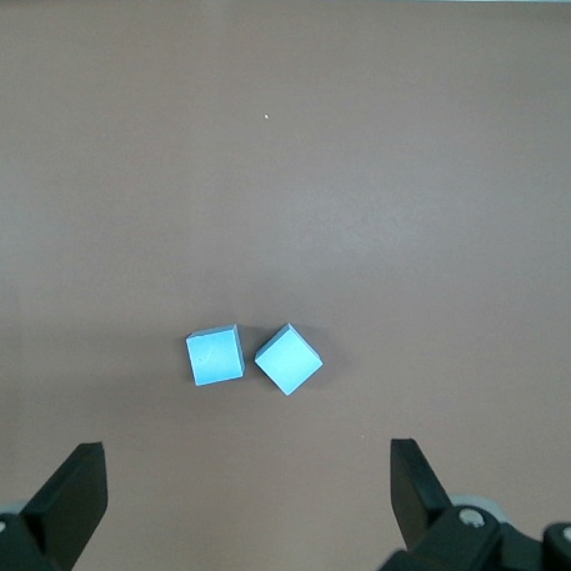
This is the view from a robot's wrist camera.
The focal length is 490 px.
Q1. Would lining up on the blue block at (286, 357) mean heading right?
A1. yep

Q2. gripper pushed 30 cm where it points... still short of the blue block at (286, 357)?
A2. yep

